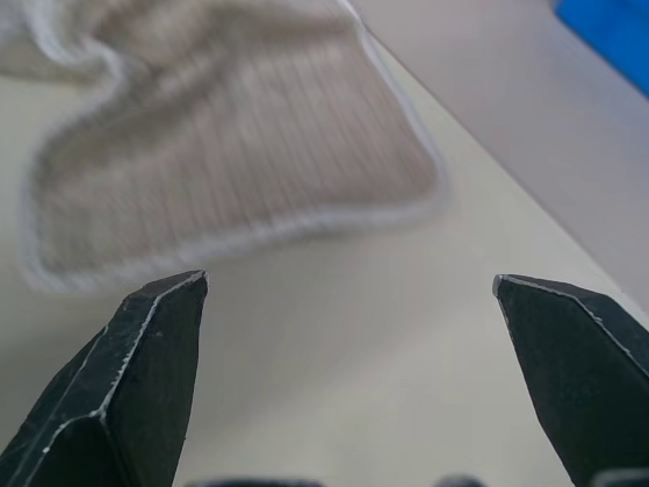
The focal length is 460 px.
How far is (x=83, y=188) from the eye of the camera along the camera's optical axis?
0.691ft

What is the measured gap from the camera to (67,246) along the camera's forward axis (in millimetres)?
195

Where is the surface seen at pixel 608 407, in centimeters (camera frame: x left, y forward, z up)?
(-4.1, 6.7, -2.4)

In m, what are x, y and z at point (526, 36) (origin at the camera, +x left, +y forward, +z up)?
(-0.164, 0.368, 0.167)

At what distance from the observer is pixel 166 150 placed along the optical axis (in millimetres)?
229

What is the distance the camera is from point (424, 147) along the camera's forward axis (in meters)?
0.27

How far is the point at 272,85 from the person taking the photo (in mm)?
266

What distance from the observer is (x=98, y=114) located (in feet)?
0.76

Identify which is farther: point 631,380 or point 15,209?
point 15,209

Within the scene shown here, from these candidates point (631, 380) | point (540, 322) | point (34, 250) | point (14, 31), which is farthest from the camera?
point (14, 31)

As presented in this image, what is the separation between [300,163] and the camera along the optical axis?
9.53 inches

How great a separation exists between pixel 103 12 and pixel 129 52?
0.03 meters

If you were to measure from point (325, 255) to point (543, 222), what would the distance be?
0.14m

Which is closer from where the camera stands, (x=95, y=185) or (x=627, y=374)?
(x=627, y=374)

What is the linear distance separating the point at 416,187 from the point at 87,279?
169 millimetres

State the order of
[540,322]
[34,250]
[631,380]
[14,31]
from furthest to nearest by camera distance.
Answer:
[14,31] → [34,250] → [540,322] → [631,380]

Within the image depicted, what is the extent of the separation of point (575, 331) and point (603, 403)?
12 mm

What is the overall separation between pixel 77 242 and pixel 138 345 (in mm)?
155

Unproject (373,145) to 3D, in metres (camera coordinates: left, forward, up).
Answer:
(-0.028, 0.261, 0.056)

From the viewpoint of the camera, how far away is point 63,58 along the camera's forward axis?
24.5 centimetres

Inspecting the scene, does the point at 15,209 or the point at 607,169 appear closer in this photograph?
the point at 15,209

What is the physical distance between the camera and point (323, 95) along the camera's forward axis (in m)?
0.27

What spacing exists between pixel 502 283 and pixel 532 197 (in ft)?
0.65
